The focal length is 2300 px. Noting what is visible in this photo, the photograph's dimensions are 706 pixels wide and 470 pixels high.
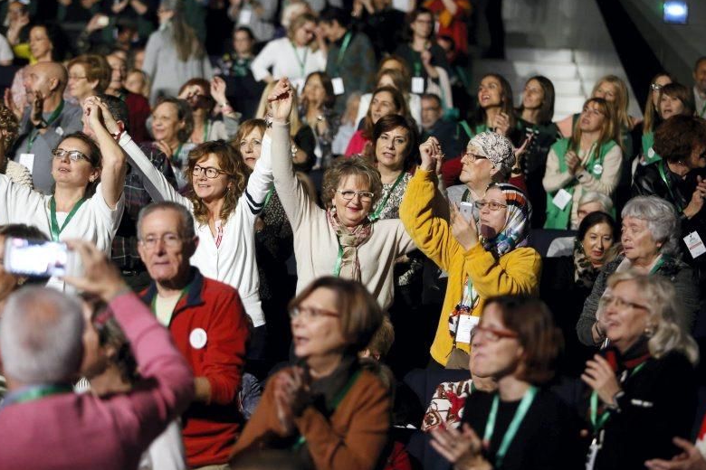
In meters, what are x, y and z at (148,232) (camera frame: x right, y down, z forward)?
(-0.66, -0.01, 7.46)

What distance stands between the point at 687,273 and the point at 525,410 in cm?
350

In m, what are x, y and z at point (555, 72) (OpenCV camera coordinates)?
(1.95, -1.57, 22.25)

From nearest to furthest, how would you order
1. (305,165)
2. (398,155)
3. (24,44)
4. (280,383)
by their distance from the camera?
(280,383) < (398,155) < (305,165) < (24,44)

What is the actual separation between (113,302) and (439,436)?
108 cm

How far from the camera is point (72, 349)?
220 inches

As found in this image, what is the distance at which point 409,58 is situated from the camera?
1886 centimetres

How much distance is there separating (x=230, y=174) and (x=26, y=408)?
4.89m

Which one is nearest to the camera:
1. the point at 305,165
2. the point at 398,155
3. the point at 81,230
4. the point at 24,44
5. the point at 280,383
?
the point at 280,383

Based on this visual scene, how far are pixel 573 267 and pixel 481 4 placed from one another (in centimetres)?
1199

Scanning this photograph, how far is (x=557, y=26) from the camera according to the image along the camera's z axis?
23.6 m

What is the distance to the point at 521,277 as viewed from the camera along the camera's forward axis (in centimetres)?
973

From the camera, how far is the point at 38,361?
550cm

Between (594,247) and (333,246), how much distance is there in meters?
2.14

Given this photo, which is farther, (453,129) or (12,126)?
(453,129)

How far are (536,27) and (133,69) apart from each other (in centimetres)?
644

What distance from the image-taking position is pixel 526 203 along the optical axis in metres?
10.2

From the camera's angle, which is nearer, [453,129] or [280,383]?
[280,383]

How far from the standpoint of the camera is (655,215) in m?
10.1

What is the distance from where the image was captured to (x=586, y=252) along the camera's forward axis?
12.0 m

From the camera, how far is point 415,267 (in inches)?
453

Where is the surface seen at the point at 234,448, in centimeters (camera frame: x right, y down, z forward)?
(-35, 63, 680)

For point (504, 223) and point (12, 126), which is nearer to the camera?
point (504, 223)
